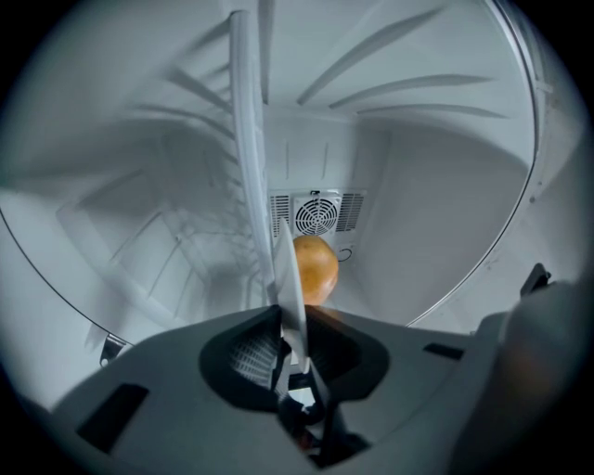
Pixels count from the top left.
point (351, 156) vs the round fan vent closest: Point (351, 156).
